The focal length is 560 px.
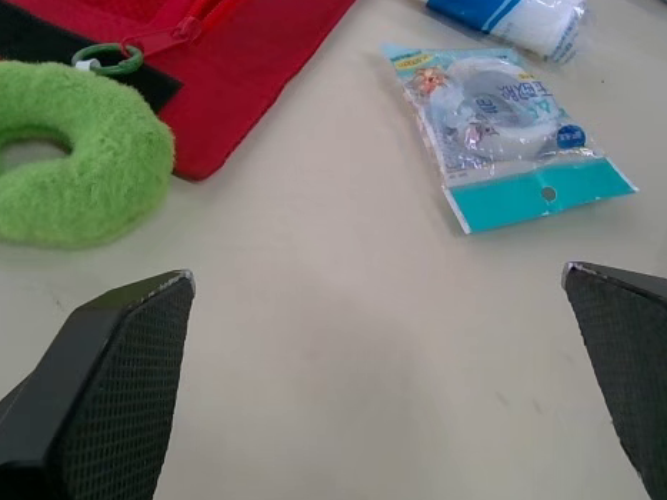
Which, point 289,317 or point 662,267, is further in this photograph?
point 662,267

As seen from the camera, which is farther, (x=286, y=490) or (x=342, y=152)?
(x=342, y=152)

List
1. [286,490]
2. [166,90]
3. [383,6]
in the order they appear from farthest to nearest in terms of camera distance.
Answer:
[383,6] > [166,90] > [286,490]

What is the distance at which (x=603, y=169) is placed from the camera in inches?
8.70

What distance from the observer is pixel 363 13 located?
253 mm

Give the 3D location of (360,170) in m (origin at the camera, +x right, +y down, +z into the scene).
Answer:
(0.010, -0.028, 0.201)

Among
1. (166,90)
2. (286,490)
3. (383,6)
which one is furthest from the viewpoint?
(383,6)

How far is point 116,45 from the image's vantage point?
18.7 centimetres

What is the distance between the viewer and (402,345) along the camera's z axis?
16.5 cm

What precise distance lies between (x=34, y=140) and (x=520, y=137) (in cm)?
17.1

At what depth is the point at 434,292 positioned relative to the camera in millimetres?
180

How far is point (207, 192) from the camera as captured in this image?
0.574 feet

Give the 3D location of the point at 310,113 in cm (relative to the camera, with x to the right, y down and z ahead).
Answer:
(-0.9, -5.1, 21.0)

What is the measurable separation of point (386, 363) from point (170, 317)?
85 millimetres

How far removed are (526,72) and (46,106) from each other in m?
0.192

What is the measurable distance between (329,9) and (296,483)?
7.59 inches

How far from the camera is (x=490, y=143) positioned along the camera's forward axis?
0.218 m

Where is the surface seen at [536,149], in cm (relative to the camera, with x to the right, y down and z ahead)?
(7.9, -3.9, 22.0)

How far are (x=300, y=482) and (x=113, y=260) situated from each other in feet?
0.246

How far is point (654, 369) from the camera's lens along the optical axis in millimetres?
76

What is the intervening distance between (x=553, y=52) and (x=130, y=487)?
0.266 m

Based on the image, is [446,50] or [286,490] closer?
[286,490]

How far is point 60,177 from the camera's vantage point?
0.462ft
